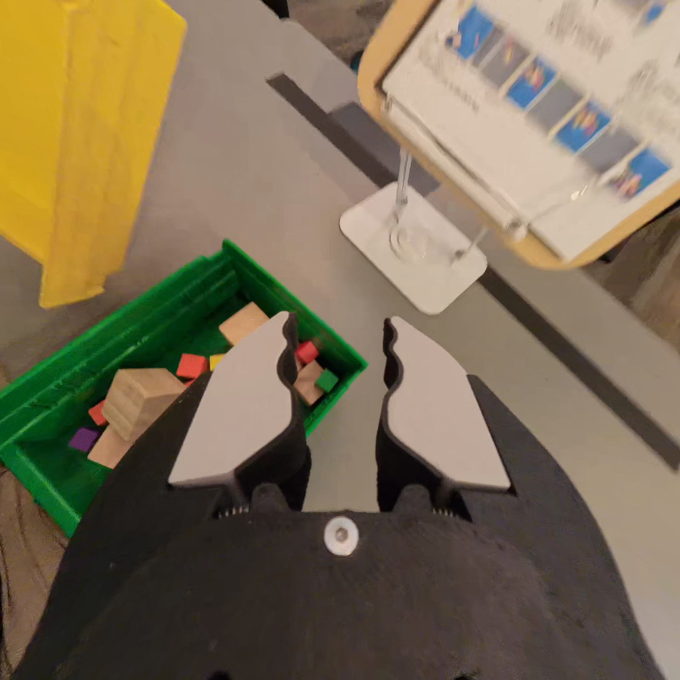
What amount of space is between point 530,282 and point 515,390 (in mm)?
201

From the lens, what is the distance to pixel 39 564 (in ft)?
0.970

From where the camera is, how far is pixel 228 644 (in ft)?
0.126

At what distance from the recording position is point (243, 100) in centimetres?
53.2

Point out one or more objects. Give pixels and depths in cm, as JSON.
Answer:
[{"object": "stand", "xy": [415, 257], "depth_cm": 46.2}, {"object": "green box", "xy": [176, 294], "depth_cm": 31.0}, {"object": "cubes", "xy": [140, 397], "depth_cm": 27.1}]

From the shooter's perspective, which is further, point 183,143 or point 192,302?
point 183,143

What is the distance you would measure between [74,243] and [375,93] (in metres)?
0.349

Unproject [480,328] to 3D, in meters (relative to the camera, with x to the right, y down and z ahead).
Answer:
(0.220, -0.018, 0.447)

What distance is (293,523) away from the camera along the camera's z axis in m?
0.051

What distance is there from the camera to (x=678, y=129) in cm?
23.9

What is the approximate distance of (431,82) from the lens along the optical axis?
305 millimetres

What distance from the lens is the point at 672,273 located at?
5.100ft

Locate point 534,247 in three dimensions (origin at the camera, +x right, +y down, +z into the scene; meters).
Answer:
(0.202, -0.096, 0.296)

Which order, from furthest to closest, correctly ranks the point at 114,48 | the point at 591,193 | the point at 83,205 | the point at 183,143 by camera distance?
the point at 183,143 → the point at 591,193 → the point at 83,205 → the point at 114,48

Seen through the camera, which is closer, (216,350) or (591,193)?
(591,193)

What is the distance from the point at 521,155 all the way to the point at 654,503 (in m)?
0.495

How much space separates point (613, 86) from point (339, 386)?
370mm

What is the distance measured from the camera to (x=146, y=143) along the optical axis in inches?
9.74
